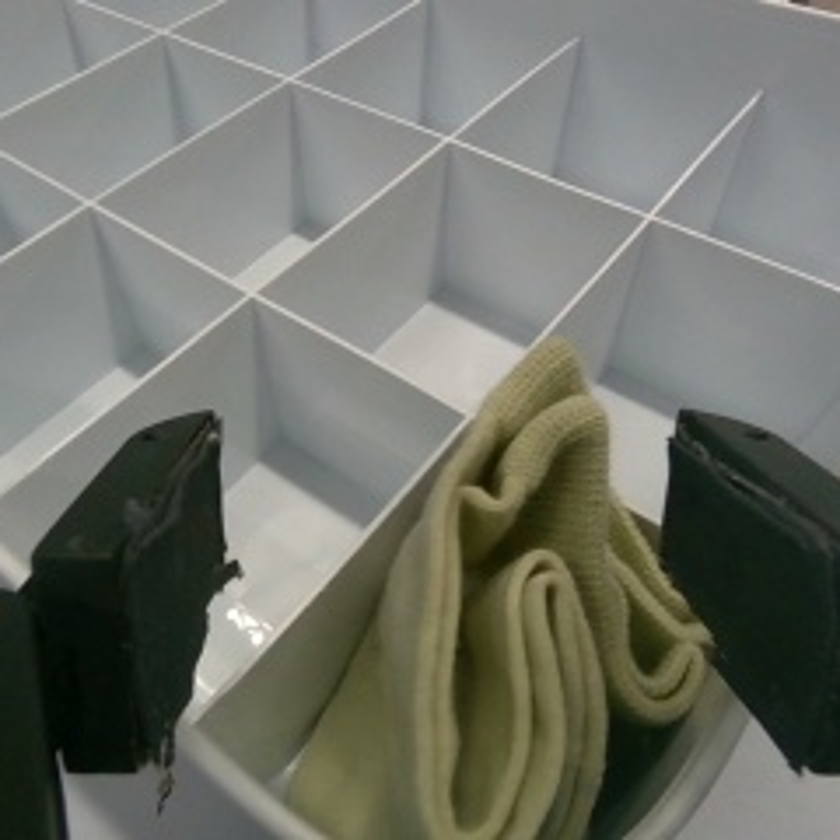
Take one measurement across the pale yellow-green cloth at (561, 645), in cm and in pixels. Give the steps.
Real size: about 5.0 cm
Opposite edges: (398, 564), (689, 709)
Size in pixels = sqrt((689 - 398)^2 + (709 - 564)^2) = 325 px
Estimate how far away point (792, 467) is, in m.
0.081
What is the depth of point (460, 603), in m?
0.114
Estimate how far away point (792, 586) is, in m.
0.072
